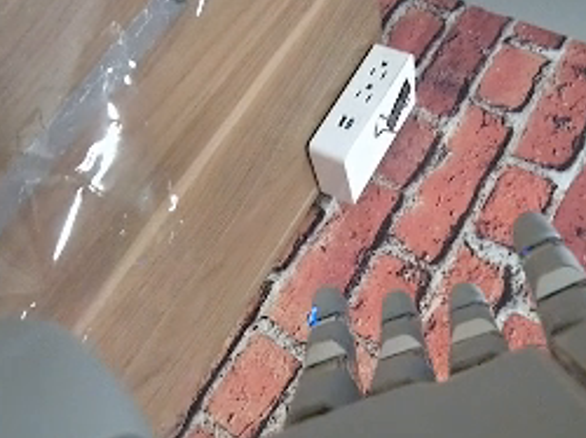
<question>The white power strip width? [cm]</question>
<answer>Approximately 7.3 cm</answer>
